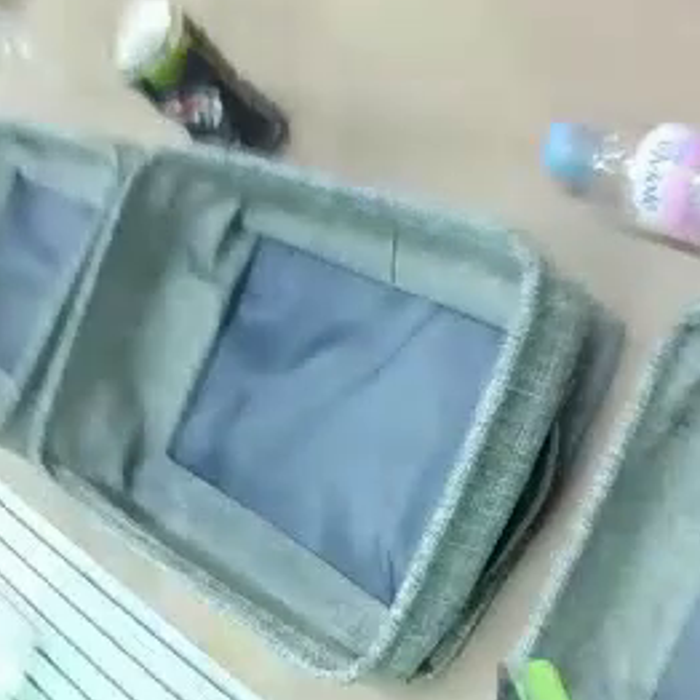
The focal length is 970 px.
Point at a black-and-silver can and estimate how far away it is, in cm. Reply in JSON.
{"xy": [164, 49], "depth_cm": 55.8}
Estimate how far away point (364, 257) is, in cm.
55.1
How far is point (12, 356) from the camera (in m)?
0.79
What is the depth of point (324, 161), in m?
0.62
